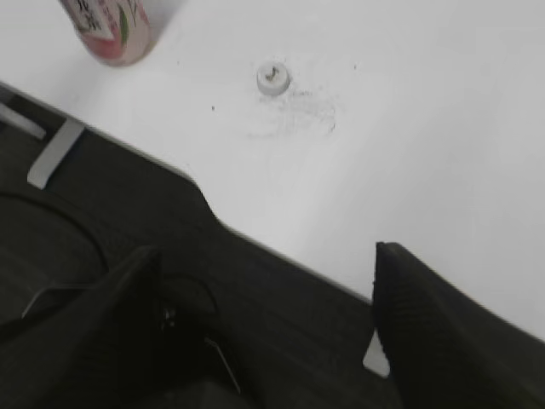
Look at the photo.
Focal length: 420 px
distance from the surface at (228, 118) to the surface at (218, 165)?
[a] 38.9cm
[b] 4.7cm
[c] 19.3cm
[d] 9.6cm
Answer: b
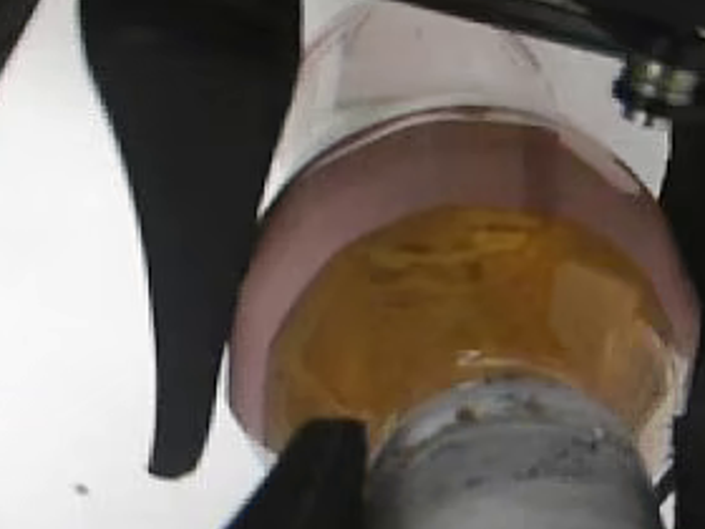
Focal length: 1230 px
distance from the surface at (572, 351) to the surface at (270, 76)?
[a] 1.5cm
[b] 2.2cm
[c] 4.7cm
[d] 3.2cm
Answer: c
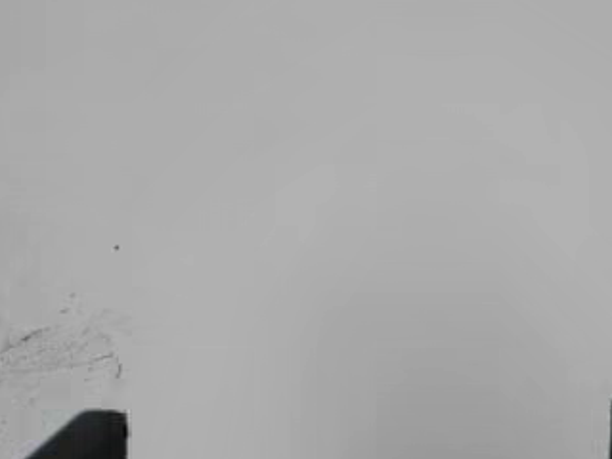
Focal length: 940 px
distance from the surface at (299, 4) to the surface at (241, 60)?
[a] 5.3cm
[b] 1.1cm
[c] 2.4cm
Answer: a
